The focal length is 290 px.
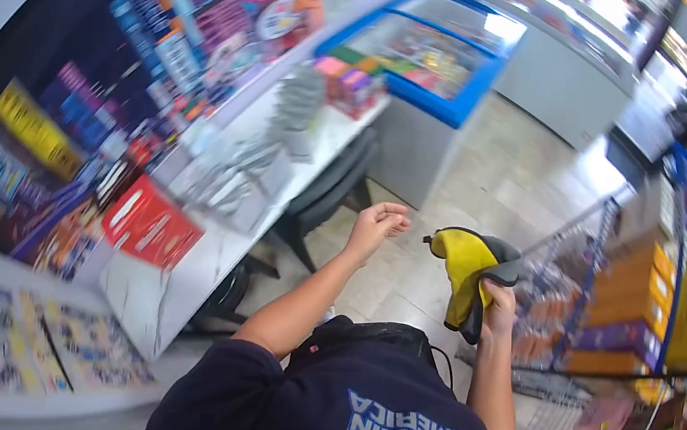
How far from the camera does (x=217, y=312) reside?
1014 millimetres

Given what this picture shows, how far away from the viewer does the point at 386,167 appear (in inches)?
52.86

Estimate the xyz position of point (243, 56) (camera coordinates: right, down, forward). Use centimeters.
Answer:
(-33.2, -53.1, 83.8)

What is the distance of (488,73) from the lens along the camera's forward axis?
3.659ft

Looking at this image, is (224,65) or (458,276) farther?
(224,65)

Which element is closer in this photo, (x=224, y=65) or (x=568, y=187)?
(x=224, y=65)

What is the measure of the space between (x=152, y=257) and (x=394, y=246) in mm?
1149

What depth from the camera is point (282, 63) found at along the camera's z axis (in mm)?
976

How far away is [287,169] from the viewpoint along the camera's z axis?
802 millimetres

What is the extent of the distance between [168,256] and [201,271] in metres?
0.11

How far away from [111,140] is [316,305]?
709 millimetres

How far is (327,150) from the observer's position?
2.935 ft

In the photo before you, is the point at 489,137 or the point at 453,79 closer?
the point at 453,79

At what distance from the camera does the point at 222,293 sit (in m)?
1.00

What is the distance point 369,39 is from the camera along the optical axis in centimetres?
119.8

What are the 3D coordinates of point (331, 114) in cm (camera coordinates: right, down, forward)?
(-4.0, -34.0, 95.0)

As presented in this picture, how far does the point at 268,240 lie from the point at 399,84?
2.986 feet

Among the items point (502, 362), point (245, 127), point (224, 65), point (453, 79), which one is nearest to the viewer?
point (502, 362)

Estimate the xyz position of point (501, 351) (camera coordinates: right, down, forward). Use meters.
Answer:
(0.241, 0.204, 0.362)

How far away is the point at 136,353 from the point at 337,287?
29.33 inches

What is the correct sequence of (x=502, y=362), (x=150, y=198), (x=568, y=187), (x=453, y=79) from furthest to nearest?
(x=568, y=187) → (x=453, y=79) → (x=150, y=198) → (x=502, y=362)

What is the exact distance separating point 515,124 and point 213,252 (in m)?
2.12

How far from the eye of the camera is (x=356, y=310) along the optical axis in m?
1.42
